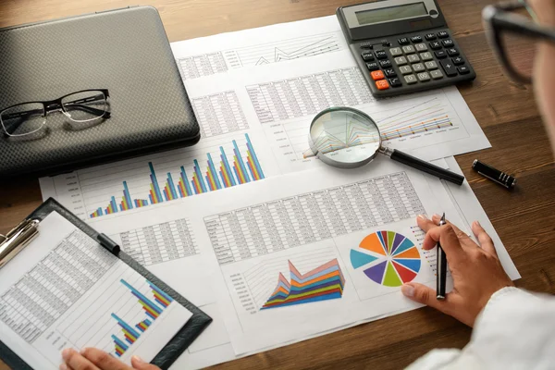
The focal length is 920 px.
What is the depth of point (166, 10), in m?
1.189
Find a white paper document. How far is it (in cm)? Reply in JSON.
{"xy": [323, 250], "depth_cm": 102.2}
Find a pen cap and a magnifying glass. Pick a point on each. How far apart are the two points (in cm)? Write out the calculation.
Pen cap: at (494, 174), depth ≈ 109.5 cm
Magnifying glass: at (359, 143), depth ≈ 109.6 cm
Difference across the image ≈ 16.4 cm
Depth difference = 109.6 − 109.5 = 0.1 cm
Distance = √(difference across the image² + depth difference²) = √(16.4² + 0.1²) = 16.4 cm
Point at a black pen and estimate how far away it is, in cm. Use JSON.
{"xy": [441, 268], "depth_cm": 101.4}
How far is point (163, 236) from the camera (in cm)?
101.0
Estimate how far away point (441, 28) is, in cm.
120.9
